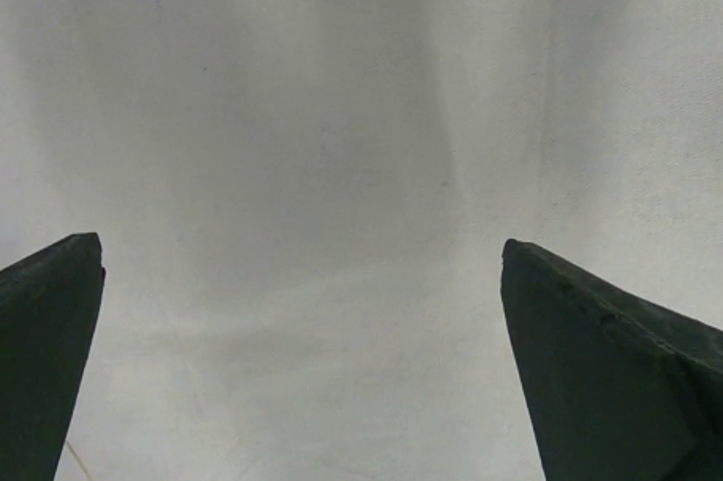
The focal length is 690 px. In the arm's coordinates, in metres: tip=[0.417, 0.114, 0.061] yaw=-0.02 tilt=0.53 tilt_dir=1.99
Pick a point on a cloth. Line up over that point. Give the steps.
Cloth: pixel (304, 34)
Going straight down, the gripper lands at: (339, 180)
Offset right in the picture ≈ -0.009 m
Offset up in the picture ≈ 0.041 m
Picture right, in the arm's axes = (cos(yaw), sin(yaw)) = (cos(-0.02), sin(-0.02)) = (1.000, -0.020)
Picture up, in the arm's axes = (-sin(yaw), cos(yaw)) = (0.020, 1.000)
Move = offset right × picture right + offset up × picture up = -0.009 × (1.000, -0.020) + 0.041 × (0.020, 1.000) = (-0.008, 0.041) m
Goal = tip + move = (0.417, 0.114) + (-0.008, 0.041) = (0.409, 0.155) m
Length of the move = √((-0.008)² + 0.041²) = 0.042 m
Lined up before moving (within 0.02 m)? 0.042 ≥ 0.02, so no
